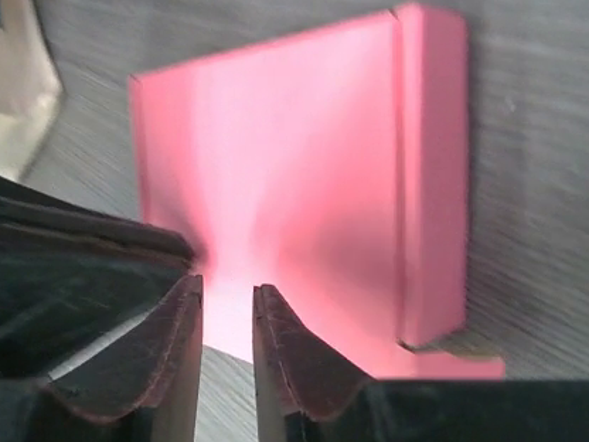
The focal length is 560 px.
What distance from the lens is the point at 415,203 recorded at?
135 millimetres

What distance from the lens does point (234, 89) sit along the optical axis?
173 mm

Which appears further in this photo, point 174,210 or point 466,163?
point 174,210

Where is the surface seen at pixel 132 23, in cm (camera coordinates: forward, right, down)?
(25.5, -7.7, -9.3)

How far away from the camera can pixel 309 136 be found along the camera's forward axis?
154mm

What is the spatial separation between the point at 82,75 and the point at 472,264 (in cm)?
23.6

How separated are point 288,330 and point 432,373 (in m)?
0.055

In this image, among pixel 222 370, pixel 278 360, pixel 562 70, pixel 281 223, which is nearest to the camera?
pixel 278 360

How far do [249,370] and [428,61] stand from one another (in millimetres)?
145

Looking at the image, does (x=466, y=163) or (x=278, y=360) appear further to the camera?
(x=466, y=163)

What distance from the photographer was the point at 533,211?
14.2 centimetres

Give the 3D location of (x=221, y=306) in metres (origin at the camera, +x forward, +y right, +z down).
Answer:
(0.193, -0.026, 0.030)

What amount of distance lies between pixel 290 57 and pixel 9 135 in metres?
0.244

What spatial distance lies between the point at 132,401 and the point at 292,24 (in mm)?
151

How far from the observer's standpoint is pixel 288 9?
188 millimetres

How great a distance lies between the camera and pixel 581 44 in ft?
0.427

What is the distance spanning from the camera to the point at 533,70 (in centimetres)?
13.8

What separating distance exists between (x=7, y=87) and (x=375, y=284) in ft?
0.866

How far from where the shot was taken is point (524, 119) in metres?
0.140

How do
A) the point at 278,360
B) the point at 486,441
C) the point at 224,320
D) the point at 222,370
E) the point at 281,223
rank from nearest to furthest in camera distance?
the point at 486,441, the point at 278,360, the point at 281,223, the point at 224,320, the point at 222,370

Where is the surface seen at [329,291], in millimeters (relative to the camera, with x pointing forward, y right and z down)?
(156, 9, 19)

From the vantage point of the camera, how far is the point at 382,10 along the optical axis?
163mm

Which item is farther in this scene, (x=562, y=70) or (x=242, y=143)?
(x=242, y=143)
